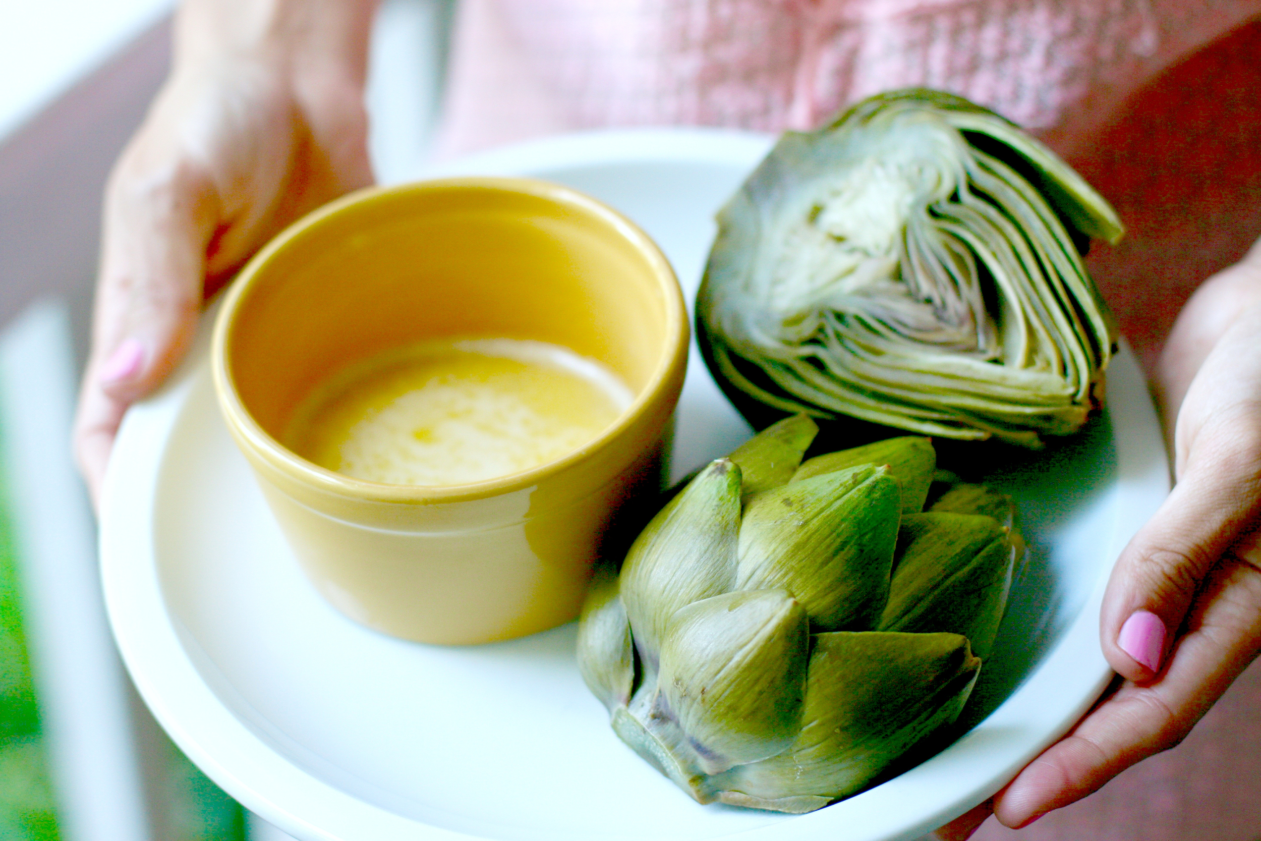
Estimate the distance from the camera to the melted butter @ (455,412). 389 millimetres
Estimate the distance from the camera to the artichoke @ (797,619). 299 millimetres
Estimate the distance from the camera to the yellow bowl rim @ (460,491). 314 millimetres
Estimate the distance from the camera to the halved artichoke @ (912,279). 358 millimetres
Estimate the distance from the camera to the spot at (886,233). 365 millimetres
Estimate the distance from the camera to the spot at (596,304). 391 millimetres
Please report the distance between the lens and the spot at (1188,75). 444 millimetres
what is distance between the artichoke @ (797,619) and the melted butter @ (455,412) 120 millimetres
